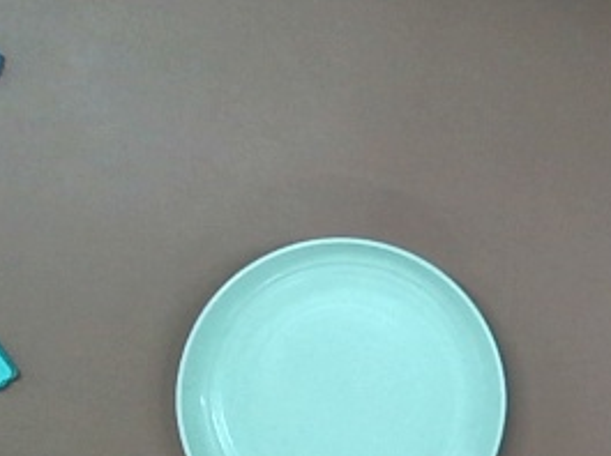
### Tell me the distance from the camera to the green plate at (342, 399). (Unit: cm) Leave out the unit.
56

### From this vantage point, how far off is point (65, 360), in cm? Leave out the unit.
59

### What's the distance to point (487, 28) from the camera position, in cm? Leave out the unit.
57

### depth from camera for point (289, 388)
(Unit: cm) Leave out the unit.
56

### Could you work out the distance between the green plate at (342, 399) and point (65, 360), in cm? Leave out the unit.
18

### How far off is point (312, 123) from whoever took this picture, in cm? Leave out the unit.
58

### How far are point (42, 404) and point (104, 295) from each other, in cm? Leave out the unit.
8

